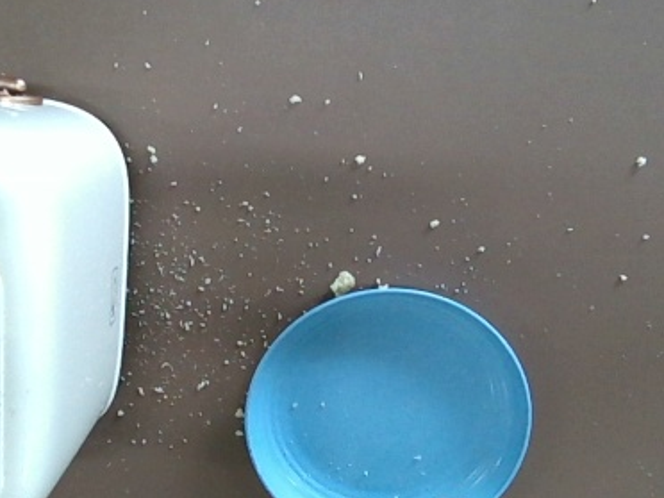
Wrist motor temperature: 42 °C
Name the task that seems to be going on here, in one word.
Cleaning
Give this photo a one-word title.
Crumbs
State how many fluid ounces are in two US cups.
16 fluid ounces
Could you check if the point at (x=41, y=268) is closer to the camera than 7 in?
no
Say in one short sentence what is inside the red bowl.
The bowl is blue, not red, and it holds only a few small bits.
Which is further off, pixel (x=506, y=327) or pixel (x=106, y=263)?
pixel (x=506, y=327)
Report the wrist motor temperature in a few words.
42 °C
How far away from the viewer does pixel (x=88, y=334) sit?
15.0 in
